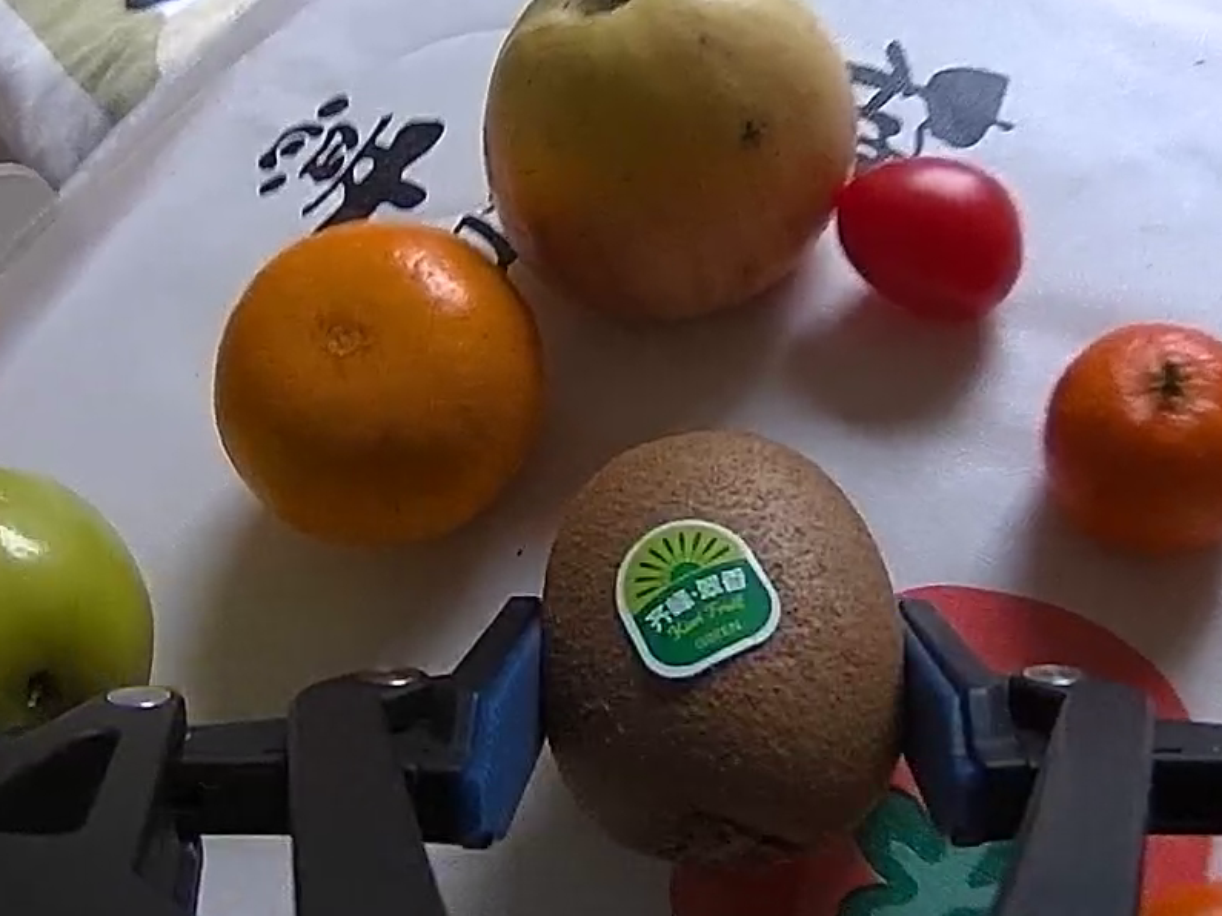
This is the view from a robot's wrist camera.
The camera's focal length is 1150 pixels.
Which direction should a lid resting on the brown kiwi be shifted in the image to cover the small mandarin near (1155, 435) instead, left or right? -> Right.
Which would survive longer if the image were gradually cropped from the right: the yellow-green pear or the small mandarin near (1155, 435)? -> The yellow-green pear.
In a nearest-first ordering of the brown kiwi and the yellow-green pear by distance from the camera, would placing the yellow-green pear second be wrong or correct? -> Correct.
